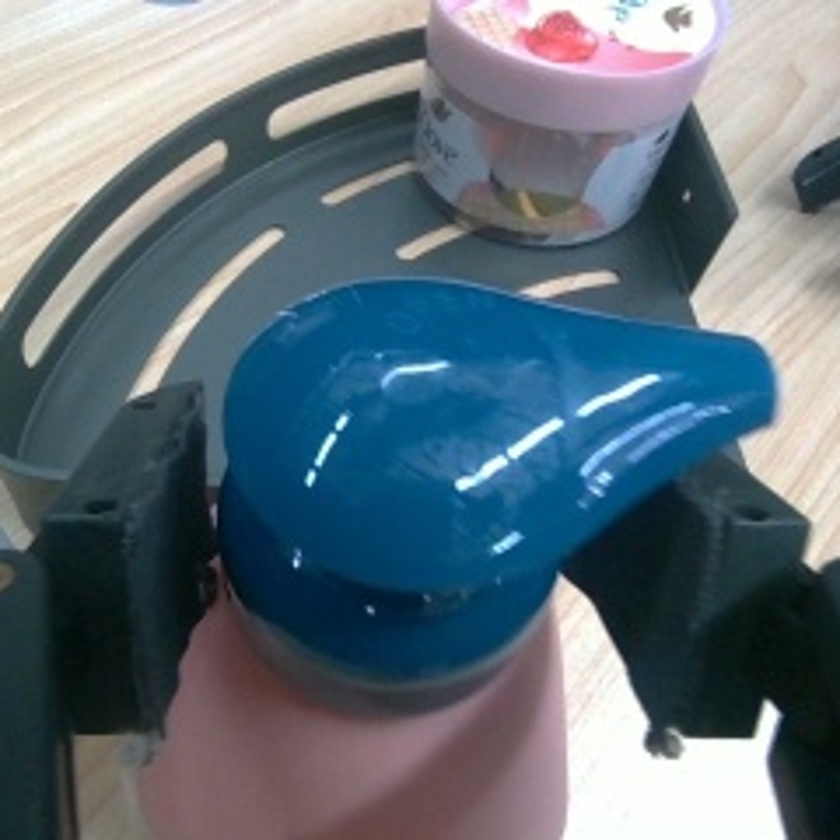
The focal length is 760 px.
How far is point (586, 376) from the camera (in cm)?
7.4
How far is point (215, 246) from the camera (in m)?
0.28
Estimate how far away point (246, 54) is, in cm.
35.4
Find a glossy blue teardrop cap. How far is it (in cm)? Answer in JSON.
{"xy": [460, 418], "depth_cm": 7.2}
